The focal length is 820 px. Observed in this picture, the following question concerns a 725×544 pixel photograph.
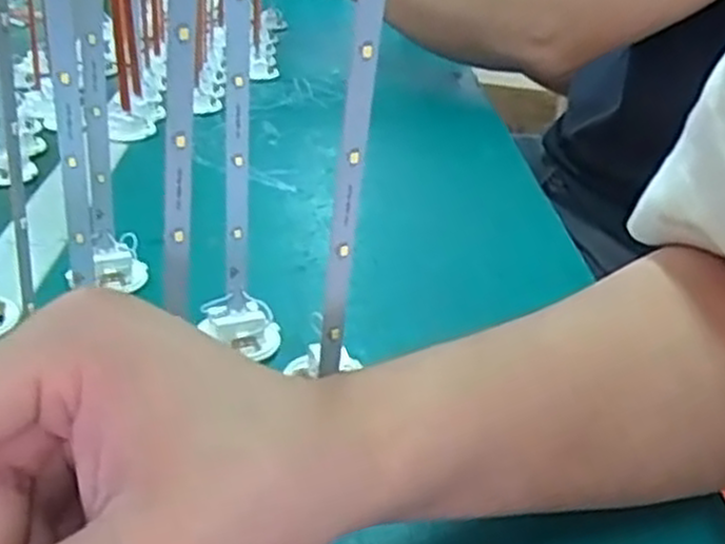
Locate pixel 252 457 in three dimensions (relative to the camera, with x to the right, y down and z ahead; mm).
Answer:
(-25, 42, 186)

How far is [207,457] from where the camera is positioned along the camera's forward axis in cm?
18.2

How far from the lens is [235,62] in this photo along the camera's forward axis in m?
0.316

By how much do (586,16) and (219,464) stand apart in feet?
2.074

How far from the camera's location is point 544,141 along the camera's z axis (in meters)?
1.027

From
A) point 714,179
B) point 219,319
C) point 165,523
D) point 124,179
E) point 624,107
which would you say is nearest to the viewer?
point 165,523

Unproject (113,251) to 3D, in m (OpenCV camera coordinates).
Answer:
(-0.125, -0.010, 0.408)

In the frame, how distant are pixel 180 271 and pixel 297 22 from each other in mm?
672

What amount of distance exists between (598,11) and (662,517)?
0.529m

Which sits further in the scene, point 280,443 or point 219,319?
point 219,319

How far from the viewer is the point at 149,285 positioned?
417 millimetres

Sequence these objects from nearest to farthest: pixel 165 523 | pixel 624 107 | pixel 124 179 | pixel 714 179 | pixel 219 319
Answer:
pixel 165 523, pixel 714 179, pixel 219 319, pixel 124 179, pixel 624 107

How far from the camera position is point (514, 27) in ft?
2.363

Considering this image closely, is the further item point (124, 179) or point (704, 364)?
point (124, 179)

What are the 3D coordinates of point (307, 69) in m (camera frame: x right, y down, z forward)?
(-0.056, -0.205, 0.826)

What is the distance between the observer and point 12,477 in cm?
19.7

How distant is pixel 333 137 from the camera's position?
0.663 m

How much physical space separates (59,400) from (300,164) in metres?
0.431

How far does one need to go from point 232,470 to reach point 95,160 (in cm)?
24.4

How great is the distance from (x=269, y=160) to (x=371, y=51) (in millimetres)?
360

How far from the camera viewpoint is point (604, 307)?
0.934ft

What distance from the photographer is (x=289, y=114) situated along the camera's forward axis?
70.2cm

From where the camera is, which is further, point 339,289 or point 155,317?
point 339,289
